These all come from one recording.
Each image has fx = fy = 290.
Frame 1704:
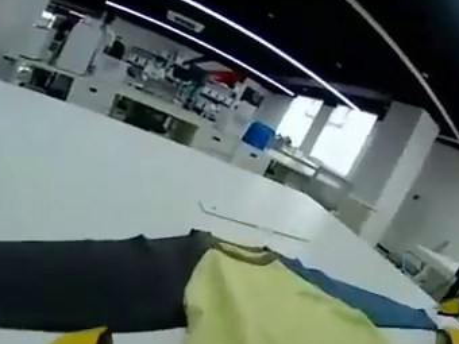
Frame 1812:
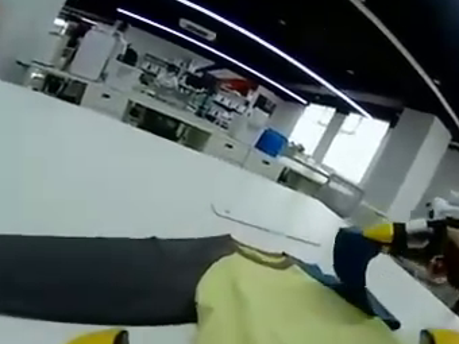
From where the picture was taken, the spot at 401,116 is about 4.39m away.
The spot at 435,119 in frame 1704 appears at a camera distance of 4.02m.
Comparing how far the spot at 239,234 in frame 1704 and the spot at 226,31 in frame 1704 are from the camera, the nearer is the spot at 239,234 in frame 1704.
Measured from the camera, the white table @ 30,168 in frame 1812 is 0.38m away.
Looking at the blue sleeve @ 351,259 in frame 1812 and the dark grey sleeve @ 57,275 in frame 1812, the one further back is the blue sleeve.
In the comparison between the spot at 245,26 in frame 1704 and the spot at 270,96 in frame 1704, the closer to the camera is the spot at 245,26 in frame 1704.
